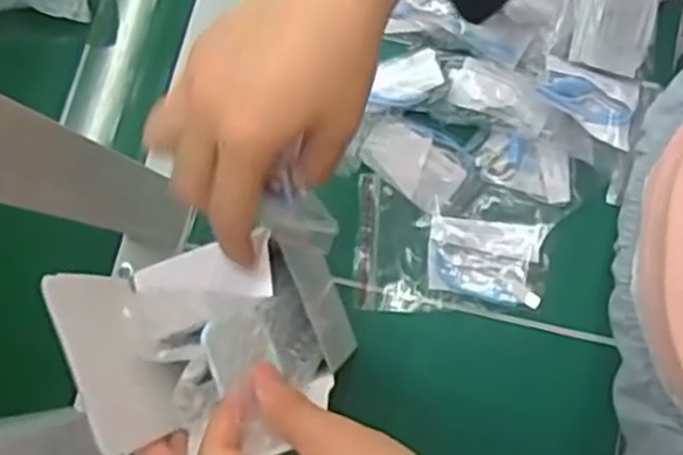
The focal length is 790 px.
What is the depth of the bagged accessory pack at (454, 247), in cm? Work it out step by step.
Edge pixels: (356, 232), (551, 232)
Actual size: about 12.6 cm
Size in the image = 551 - 356 = 195 px
Depth = focal length * actual size / size in the image = 790 * 12.6 / 195 = 51.0 cm
